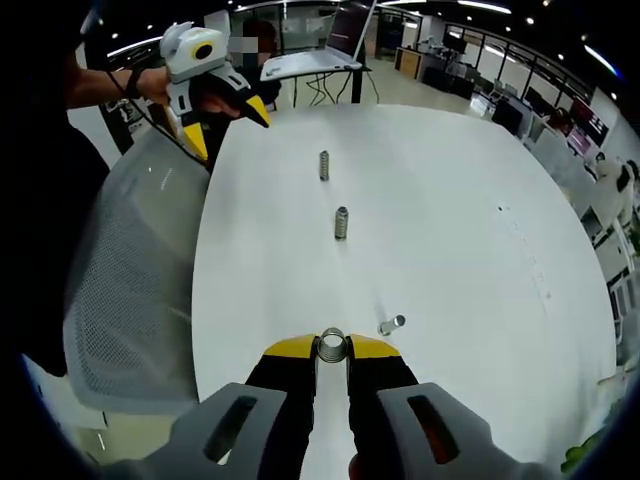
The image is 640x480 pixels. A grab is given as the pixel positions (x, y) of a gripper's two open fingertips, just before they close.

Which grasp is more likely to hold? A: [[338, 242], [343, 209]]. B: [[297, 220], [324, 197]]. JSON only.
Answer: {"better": "A", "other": "misses"}

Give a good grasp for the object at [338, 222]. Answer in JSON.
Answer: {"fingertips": [[328, 223], [354, 228]]}

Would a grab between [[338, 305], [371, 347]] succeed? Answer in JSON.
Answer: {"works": false, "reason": "misses"}

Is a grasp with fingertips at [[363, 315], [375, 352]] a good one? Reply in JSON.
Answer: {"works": false, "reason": "misses"}

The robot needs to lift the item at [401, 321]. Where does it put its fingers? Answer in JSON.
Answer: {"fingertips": [[377, 323], [403, 329]]}

